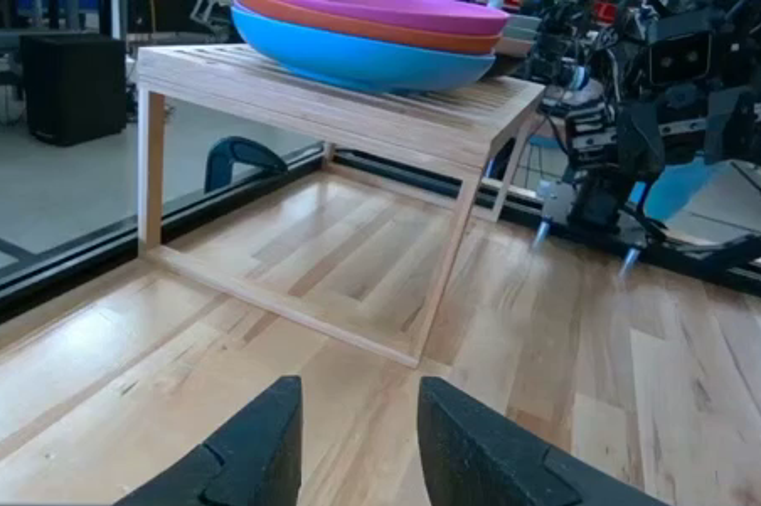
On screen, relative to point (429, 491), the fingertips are higher.
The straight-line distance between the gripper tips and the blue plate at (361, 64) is 28.3 cm.
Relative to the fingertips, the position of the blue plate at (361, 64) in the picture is higher.
